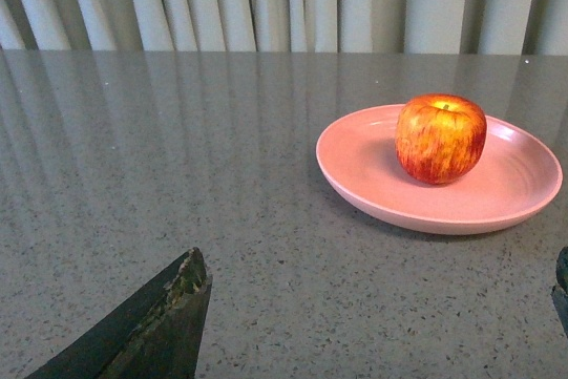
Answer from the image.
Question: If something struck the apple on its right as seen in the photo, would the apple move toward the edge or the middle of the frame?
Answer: the middle

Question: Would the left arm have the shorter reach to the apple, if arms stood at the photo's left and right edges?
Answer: no

